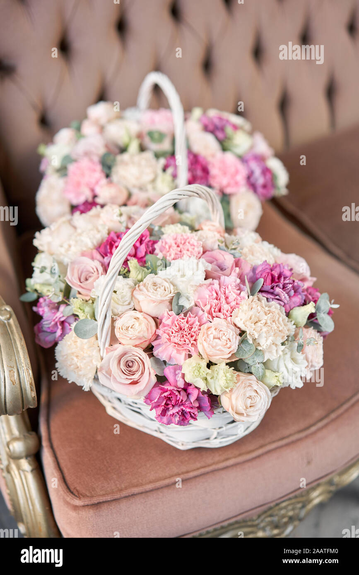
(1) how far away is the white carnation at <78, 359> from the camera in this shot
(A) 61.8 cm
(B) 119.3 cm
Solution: A
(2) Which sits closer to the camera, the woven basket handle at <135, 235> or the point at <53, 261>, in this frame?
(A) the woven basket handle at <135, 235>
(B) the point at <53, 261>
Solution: A
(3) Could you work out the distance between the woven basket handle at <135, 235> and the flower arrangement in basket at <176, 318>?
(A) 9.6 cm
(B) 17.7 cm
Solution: A
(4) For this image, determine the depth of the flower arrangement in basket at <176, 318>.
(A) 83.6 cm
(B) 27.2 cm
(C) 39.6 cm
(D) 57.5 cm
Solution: D
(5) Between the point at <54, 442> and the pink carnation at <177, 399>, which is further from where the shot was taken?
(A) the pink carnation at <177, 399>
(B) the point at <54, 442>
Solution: B
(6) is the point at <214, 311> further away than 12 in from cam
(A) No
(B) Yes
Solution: B
